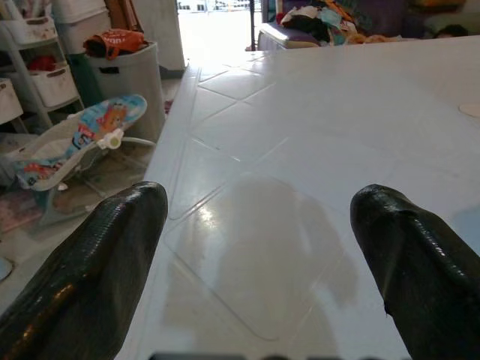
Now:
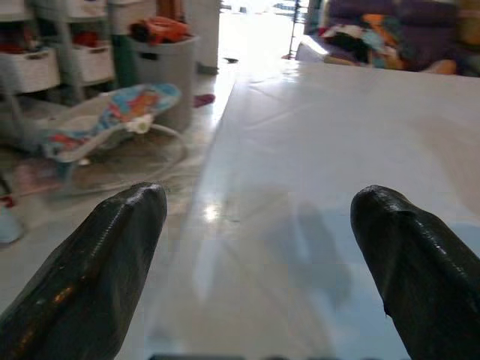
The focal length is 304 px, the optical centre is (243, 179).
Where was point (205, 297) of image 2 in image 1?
[150, 292]
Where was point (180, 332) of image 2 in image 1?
hidden
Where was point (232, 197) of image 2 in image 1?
[178, 195]
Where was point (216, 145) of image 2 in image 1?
[163, 147]
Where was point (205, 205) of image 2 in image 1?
hidden
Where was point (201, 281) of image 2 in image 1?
hidden
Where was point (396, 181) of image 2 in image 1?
[338, 152]
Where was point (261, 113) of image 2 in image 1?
[209, 109]
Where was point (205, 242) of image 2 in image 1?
hidden
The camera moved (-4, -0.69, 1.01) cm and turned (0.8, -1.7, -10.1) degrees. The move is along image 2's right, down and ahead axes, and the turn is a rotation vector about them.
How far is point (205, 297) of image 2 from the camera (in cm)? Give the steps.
In image 1: (150, 292)
Lens distortion: small
Corrected for the turn = (150, 292) rotated by (-0.8, 1.7, 10.1) degrees = (141, 279)
Parallax in x = 141 - 205 = -64 px
Pixels from centre = 141 - 243 = -102 px
Depth = (focal length * move right - pixels from centre * move ahead) / parallax = (304 * (-4) - (-102) * 1.01) / (-64) = (-1216 - (-103.02)) / (-64) = -1112.98 / (-64) = 17.4 cm
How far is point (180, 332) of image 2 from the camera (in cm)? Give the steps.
In image 1: hidden, so can't triangulate
Estimated depth ~ 15.5 cm
